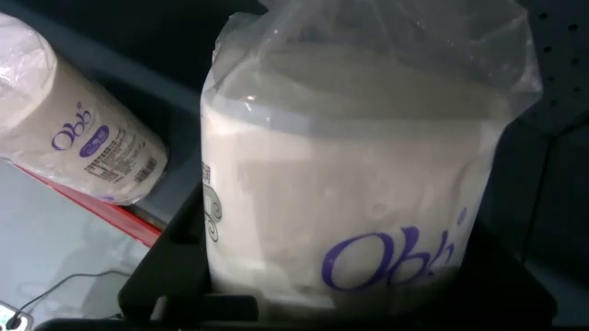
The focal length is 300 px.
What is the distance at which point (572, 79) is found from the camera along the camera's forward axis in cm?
28.1

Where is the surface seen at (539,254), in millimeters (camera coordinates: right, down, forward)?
(238, 82, 290)

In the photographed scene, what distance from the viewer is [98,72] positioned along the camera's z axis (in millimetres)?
362

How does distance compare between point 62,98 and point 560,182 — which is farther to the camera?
point 560,182

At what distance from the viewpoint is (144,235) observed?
292mm

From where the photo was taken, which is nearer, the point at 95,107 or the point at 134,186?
the point at 95,107

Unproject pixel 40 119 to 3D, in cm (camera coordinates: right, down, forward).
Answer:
(-13.2, -2.6, 16.0)

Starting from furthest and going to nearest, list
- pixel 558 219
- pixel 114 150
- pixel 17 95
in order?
pixel 558 219, pixel 114 150, pixel 17 95

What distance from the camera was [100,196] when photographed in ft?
0.858

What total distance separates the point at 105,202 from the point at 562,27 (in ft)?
1.425

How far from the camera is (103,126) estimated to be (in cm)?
20.6

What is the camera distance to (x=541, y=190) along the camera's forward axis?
31.1 cm

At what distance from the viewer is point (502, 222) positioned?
298mm

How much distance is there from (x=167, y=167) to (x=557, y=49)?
380 millimetres

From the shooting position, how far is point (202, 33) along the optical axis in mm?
389

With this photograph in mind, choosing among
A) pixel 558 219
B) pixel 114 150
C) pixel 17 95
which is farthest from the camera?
pixel 558 219

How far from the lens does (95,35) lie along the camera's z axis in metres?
0.385

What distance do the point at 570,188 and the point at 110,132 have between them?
1.405 feet

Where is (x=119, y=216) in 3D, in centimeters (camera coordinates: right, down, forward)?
(-16.8, 4.7, 29.6)

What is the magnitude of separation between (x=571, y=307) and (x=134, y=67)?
51.0 centimetres

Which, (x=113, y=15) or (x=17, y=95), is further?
(x=113, y=15)

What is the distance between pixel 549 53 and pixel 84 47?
1.661 ft

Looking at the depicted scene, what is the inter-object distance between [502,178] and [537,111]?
0.283 feet
